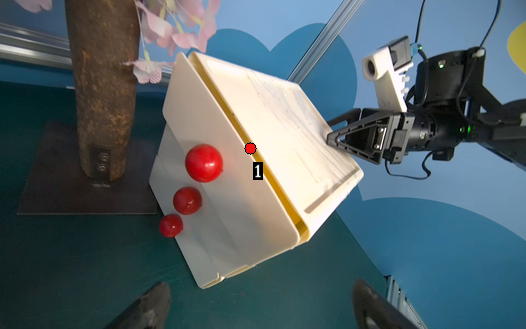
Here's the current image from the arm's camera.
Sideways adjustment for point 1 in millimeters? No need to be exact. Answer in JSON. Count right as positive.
{"right_mm": -8}
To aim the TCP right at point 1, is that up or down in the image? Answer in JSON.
{"answer": "up"}
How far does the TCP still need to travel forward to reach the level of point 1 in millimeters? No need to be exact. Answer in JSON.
{"answer_mm": 89}
